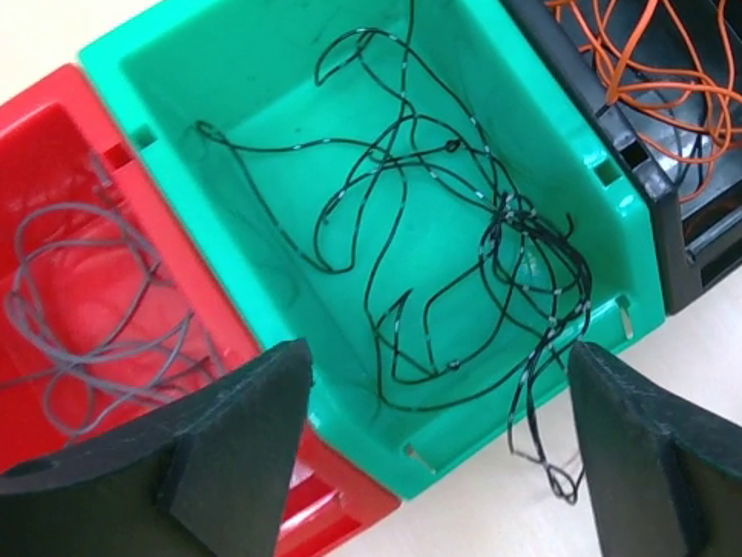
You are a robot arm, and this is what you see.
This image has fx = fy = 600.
Taken left-right from the claw, the green plastic bin @ column 223, row 54 is located 77 mm left.
The lateral offset of the glossy red bin @ column 49, row 148 from the gripper fingertips is 128 mm left.
